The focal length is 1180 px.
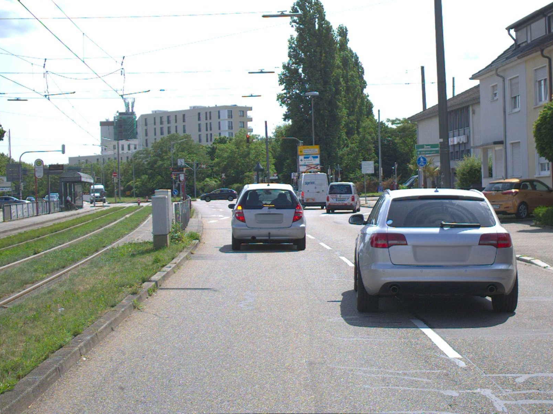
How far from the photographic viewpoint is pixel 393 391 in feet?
29.0

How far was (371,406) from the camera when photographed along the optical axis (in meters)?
8.24

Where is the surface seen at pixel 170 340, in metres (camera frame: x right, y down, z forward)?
(-1.05, 1.31, 11.72)

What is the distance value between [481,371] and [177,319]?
462 centimetres

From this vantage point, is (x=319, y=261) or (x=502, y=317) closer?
(x=502, y=317)

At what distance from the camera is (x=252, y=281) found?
18.4 meters

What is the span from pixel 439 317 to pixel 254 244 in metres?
15.7

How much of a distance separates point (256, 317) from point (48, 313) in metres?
2.48

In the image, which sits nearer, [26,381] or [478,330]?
[26,381]

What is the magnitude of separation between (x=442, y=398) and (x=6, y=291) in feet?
35.4

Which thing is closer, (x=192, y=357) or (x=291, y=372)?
(x=291, y=372)

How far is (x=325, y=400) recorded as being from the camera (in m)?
8.41

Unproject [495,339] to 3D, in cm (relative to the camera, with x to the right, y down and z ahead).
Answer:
(220, 132, 1183)

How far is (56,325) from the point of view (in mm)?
12766

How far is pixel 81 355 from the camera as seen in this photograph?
999 cm

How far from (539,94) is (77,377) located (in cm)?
4338

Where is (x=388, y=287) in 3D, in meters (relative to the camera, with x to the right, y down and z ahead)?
(1.21, 0.87, 12.77)

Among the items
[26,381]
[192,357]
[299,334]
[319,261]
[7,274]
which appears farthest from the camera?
[319,261]

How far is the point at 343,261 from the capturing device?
22.9 metres

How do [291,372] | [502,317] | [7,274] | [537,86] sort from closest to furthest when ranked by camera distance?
[291,372], [502,317], [7,274], [537,86]

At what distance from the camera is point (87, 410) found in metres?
8.08

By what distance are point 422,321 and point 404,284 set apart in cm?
79

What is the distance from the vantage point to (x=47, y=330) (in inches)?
493
